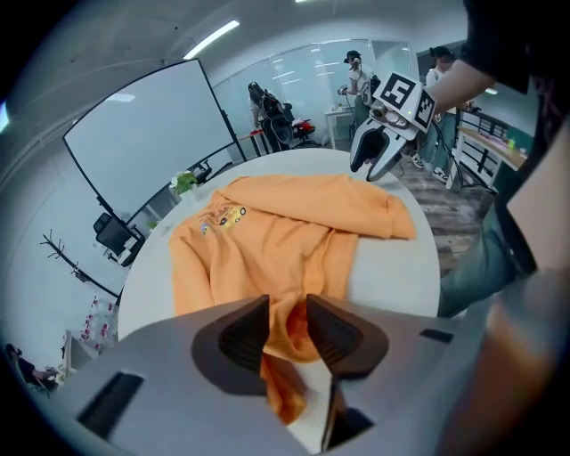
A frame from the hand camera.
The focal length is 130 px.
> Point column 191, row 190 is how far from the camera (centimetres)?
The camera is 49.5 cm from point column 191, row 190.
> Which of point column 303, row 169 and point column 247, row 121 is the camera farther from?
I think point column 247, row 121.
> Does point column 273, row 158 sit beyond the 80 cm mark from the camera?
no
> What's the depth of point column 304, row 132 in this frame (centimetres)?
256.3 cm, roughly.
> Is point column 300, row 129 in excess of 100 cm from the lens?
yes
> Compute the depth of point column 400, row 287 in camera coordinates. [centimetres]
Estimated at 11.2 cm.
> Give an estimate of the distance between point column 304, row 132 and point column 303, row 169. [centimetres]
It's about 298.1 cm.
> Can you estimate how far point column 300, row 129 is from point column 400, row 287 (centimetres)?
Straight line: 333.1 cm.
